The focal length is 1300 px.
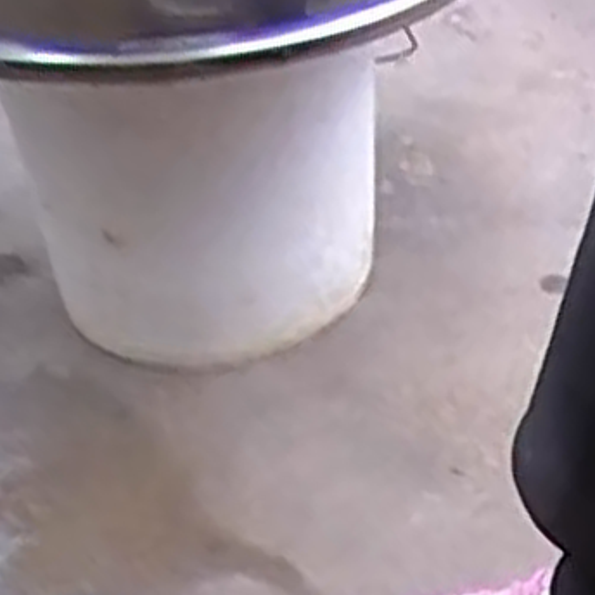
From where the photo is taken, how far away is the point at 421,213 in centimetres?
98.2

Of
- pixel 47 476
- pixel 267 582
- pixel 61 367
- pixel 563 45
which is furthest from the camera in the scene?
pixel 563 45

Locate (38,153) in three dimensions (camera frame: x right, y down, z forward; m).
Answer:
(-0.152, -0.085, 0.778)

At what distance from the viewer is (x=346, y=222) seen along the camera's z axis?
843 millimetres

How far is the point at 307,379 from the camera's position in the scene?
0.843m

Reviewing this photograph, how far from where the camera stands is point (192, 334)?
2.780ft

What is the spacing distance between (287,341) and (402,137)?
0.286m

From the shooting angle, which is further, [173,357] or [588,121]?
[588,121]

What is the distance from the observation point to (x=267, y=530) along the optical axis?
0.743 m

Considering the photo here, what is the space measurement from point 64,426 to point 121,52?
287 millimetres

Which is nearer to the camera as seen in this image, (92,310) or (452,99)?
(92,310)

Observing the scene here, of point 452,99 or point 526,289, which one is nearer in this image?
point 526,289

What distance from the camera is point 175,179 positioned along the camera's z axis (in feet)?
2.587

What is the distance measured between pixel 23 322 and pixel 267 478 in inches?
9.56

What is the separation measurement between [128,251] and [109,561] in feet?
0.640

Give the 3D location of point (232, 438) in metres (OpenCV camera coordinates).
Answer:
(-0.039, 0.086, 0.802)

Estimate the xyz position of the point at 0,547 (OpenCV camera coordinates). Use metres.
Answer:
(-0.165, 0.139, 0.738)

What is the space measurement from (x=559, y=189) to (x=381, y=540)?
330mm

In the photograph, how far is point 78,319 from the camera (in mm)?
845

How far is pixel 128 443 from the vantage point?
79.8 cm

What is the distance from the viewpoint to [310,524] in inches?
29.13

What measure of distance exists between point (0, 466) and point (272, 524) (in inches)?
6.90

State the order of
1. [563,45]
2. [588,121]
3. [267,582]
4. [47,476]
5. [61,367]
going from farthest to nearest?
1. [563,45]
2. [588,121]
3. [61,367]
4. [47,476]
5. [267,582]
